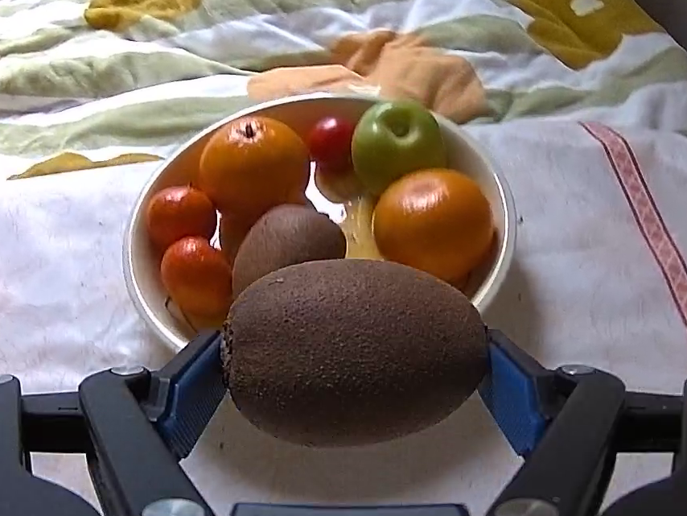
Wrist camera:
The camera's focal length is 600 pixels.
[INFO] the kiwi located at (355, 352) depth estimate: 117 mm
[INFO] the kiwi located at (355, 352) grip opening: 57 mm
